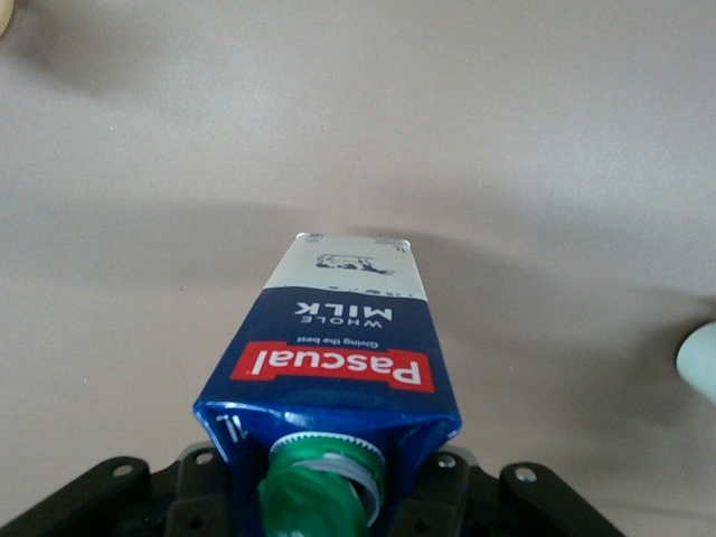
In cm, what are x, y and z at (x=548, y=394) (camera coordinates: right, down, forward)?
(20.7, 13.4, 47.6)

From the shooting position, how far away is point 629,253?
1.421 feet

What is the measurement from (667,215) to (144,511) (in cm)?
49.0

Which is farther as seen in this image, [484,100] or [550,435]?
[550,435]

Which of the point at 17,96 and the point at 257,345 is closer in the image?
the point at 257,345

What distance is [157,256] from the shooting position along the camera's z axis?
0.430 meters

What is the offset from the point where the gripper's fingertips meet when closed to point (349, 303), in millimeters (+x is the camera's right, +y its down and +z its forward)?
(6, -50, 7)

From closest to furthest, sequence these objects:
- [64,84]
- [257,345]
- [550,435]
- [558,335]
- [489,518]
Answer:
[489,518], [257,345], [64,84], [558,335], [550,435]

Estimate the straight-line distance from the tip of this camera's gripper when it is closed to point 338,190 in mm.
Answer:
286

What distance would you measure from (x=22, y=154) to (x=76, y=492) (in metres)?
0.426

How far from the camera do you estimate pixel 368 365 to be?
131mm

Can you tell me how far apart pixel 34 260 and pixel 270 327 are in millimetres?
410

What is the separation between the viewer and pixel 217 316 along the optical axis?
447mm

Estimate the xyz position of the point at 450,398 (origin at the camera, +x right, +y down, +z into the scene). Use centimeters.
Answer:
(2.5, 3.5, 12.0)

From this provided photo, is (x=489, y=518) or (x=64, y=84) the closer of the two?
(x=489, y=518)

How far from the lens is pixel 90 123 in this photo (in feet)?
1.294

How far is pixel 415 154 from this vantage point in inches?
15.93

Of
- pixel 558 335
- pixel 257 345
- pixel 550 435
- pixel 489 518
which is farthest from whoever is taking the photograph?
pixel 550 435

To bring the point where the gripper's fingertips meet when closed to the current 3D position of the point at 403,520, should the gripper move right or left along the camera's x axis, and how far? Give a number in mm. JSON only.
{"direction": "right", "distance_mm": 19}

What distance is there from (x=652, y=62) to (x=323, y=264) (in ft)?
1.232

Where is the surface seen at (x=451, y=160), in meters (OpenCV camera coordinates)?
(0.084, -0.106, 0.406)

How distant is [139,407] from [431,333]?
44.2cm

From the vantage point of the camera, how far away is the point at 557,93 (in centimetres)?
39.1

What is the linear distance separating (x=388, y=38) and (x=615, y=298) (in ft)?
1.116

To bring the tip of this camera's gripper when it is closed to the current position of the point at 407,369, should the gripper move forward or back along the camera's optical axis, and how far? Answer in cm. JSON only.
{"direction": "back", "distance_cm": 3.4}

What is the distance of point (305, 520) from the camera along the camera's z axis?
4.08 inches

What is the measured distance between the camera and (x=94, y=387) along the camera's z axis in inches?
18.50
